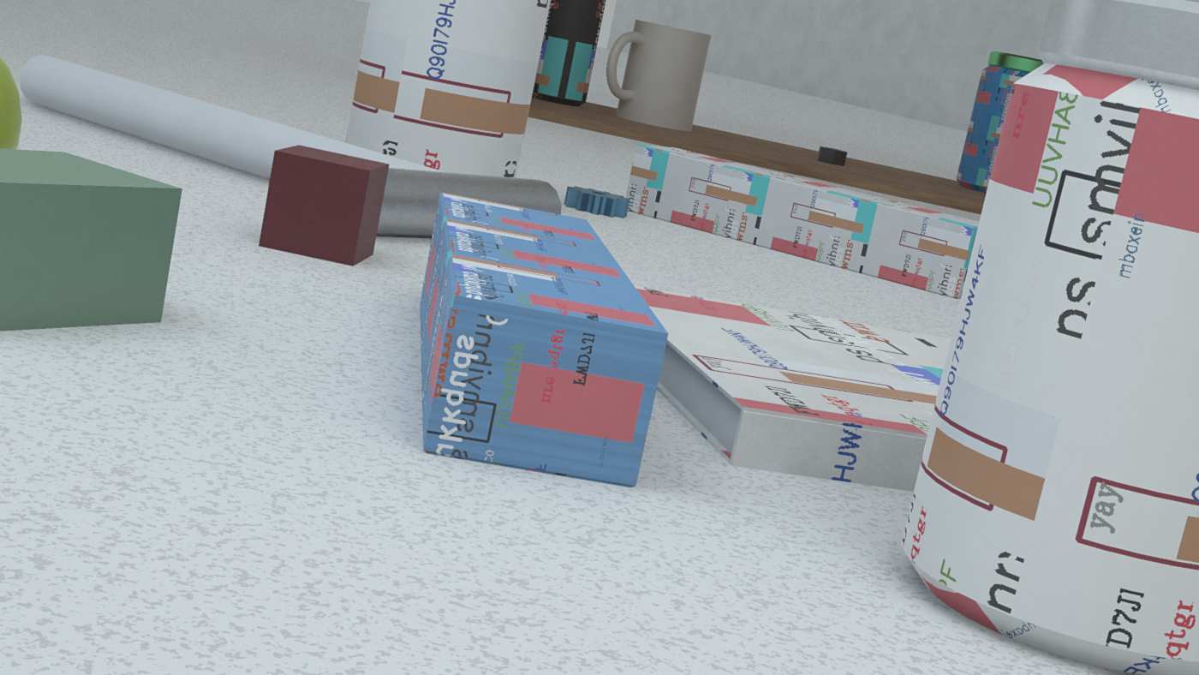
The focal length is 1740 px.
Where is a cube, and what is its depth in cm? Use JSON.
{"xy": [323, 205], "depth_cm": 59.5}
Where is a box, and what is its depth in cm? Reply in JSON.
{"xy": [803, 218], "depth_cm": 89.9}
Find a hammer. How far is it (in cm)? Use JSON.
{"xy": [259, 142], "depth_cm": 76.1}
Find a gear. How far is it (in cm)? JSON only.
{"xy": [596, 202], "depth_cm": 90.3}
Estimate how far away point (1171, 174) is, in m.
0.309
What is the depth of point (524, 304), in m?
0.376
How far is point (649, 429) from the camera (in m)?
0.446
